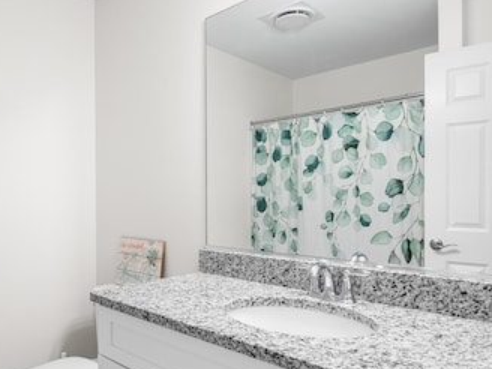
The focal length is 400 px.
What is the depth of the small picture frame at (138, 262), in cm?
204.7
